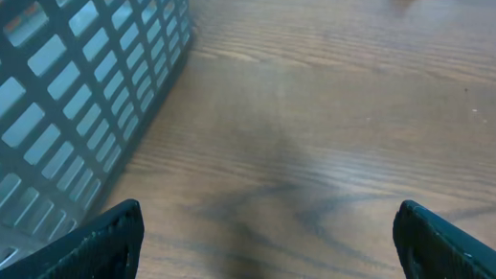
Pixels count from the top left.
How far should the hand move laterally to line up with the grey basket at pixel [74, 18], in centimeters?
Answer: 12.3 cm left.
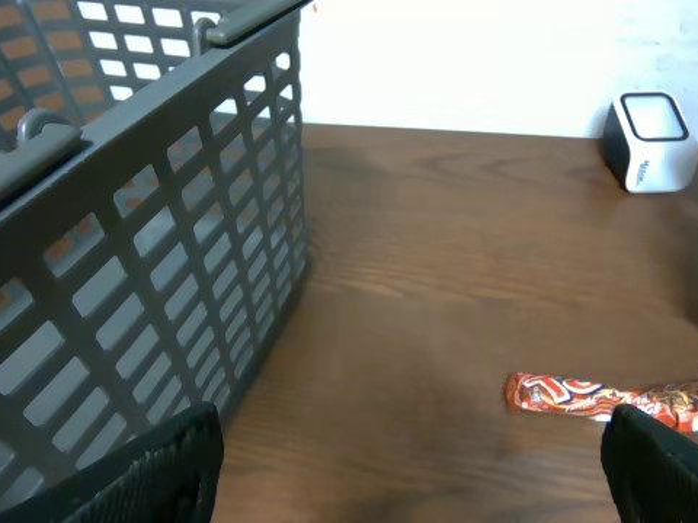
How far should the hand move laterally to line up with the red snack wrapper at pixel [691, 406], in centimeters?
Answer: 21.3 cm right.
